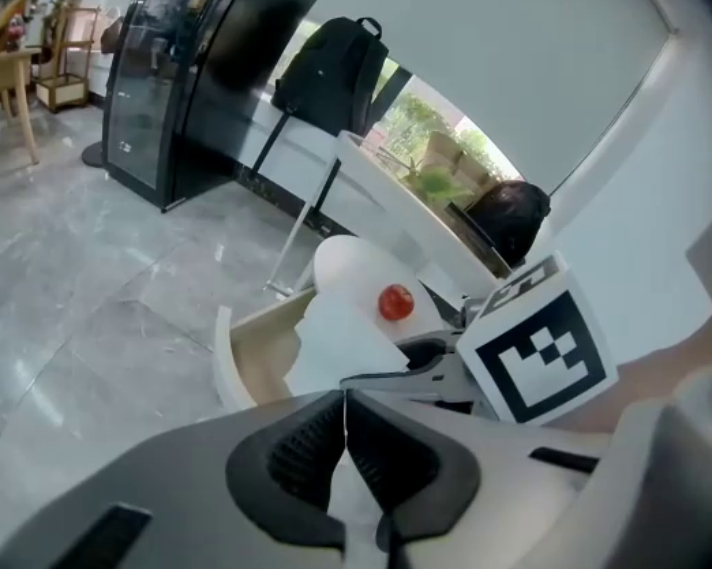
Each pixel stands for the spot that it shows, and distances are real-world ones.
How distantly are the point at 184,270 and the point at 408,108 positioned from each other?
1230 millimetres

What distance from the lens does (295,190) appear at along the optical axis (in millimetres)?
879

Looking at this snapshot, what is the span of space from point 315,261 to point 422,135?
1.00m

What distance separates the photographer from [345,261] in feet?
1.80

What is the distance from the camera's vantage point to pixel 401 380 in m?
0.15

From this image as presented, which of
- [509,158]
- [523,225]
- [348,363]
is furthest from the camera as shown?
[509,158]

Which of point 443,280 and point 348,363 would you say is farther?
point 443,280

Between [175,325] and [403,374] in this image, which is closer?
[403,374]

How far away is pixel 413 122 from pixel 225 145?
36.31 inches

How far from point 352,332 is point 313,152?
0.85m

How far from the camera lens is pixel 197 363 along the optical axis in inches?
14.62

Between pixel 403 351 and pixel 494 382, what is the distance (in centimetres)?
12.3

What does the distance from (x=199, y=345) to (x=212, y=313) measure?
0.10 meters

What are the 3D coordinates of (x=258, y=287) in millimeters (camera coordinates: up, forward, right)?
(-8, 602, -302)

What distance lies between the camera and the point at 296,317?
436 millimetres

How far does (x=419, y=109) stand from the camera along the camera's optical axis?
874 millimetres

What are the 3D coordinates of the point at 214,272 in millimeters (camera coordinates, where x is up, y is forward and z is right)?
(38, 541, -421)

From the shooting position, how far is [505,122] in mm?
719

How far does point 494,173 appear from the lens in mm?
778

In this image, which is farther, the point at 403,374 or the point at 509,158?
the point at 509,158

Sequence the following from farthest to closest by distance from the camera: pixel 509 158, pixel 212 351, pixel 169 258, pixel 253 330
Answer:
pixel 509 158
pixel 169 258
pixel 212 351
pixel 253 330

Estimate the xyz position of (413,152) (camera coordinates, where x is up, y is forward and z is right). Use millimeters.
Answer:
(735, 1022, 326)

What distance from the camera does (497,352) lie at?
86 millimetres
